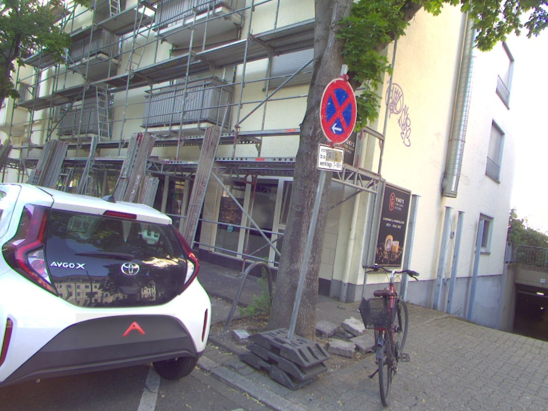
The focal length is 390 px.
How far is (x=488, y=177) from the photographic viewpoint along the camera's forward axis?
13.0 metres

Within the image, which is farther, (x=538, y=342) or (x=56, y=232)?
(x=538, y=342)

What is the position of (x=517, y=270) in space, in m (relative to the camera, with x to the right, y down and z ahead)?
(12.45, 3.17, 18.94)

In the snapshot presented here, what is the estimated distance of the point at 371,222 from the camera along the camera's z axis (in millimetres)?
7307

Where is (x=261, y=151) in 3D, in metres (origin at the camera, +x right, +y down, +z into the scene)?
(-0.27, -1.21, 9.25)

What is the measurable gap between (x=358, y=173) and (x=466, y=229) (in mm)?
7358

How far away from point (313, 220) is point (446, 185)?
6.60m

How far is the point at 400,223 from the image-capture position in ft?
25.4

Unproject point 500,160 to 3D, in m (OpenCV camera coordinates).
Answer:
(8.61, -1.65, 14.28)

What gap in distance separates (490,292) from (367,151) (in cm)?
1080

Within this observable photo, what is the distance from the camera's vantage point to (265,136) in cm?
795

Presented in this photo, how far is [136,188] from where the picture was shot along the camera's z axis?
906 cm

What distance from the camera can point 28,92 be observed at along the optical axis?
72.7 feet

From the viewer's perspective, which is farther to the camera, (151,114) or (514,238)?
(514,238)

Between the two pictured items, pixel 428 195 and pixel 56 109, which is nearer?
pixel 428 195

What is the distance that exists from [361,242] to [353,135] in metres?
3.72

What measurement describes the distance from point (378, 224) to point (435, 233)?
354 centimetres

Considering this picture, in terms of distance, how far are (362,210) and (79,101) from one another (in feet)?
46.6

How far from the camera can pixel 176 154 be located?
1189 centimetres

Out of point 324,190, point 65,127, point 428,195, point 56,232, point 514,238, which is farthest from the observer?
point 514,238

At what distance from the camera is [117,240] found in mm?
3357

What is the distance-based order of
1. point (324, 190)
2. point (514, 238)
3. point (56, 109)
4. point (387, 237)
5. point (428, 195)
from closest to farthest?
1. point (324, 190)
2. point (387, 237)
3. point (428, 195)
4. point (514, 238)
5. point (56, 109)

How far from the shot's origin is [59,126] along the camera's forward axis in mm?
16458
